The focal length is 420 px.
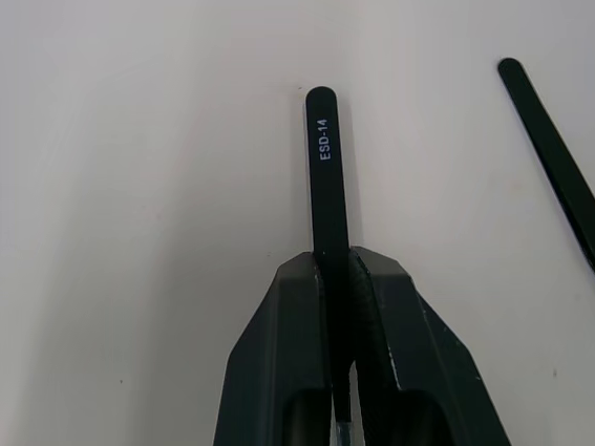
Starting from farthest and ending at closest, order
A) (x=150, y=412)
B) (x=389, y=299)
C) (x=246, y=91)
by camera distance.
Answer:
(x=246, y=91) → (x=150, y=412) → (x=389, y=299)

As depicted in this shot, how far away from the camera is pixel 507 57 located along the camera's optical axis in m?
0.130

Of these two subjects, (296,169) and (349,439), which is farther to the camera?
(296,169)

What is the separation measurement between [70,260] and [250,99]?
0.067m

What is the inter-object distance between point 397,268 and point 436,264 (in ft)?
0.096

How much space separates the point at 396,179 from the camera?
0.370ft

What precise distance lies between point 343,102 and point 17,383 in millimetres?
111

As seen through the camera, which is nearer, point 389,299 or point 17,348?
point 389,299

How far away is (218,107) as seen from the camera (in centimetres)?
12.3

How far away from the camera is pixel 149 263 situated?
106mm

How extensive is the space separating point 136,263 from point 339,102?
73mm

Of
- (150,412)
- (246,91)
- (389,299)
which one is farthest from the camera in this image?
(246,91)

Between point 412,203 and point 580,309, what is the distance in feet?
0.156

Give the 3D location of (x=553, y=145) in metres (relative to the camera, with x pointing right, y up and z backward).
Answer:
(0.073, 0.022, -0.117)

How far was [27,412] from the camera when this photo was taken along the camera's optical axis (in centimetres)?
9.3

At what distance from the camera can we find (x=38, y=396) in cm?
9.4

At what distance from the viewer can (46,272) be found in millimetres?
106

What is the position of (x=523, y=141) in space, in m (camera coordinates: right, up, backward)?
(0.065, 0.024, -0.118)

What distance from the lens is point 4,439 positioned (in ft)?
0.298

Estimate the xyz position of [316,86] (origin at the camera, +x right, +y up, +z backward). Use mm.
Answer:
(6, 41, -125)

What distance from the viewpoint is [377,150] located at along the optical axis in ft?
0.381

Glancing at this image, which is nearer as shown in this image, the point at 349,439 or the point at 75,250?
the point at 349,439

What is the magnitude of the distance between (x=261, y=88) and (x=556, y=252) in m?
0.093
